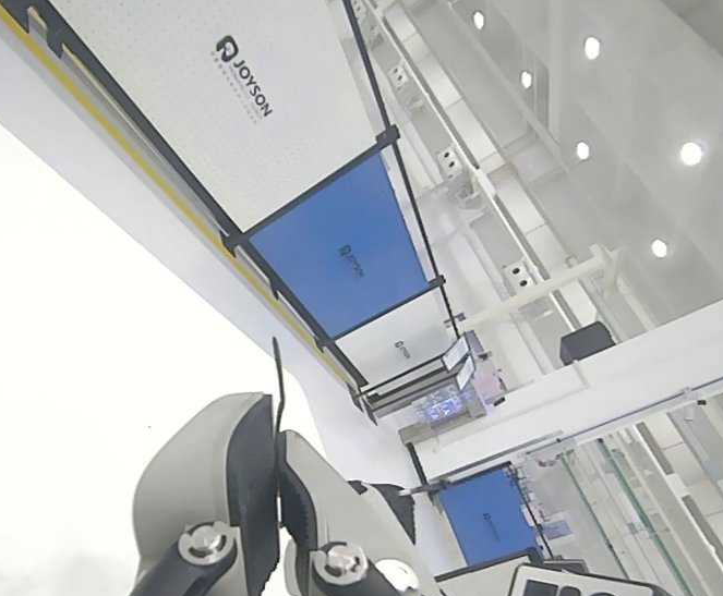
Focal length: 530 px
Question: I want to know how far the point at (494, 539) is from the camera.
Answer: roughly 166.3 inches

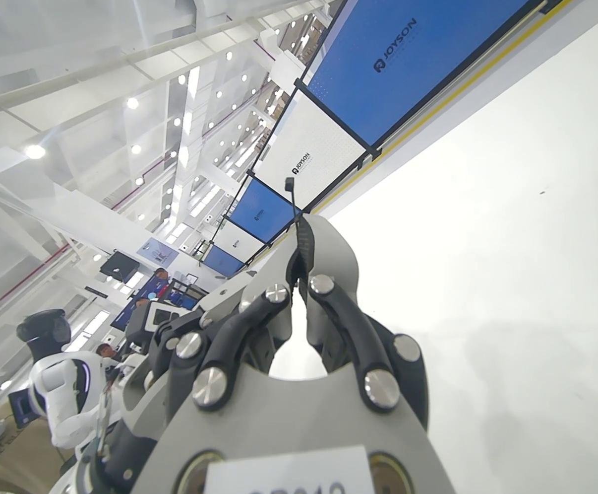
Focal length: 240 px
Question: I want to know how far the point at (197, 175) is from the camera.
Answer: roughly 279.2 inches

